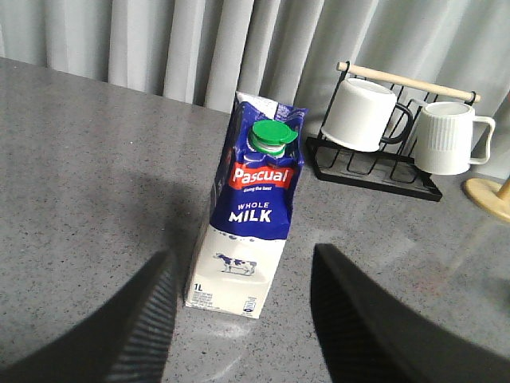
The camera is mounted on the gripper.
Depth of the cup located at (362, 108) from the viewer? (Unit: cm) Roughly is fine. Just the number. 58
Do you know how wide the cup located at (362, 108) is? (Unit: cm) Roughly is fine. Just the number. 13
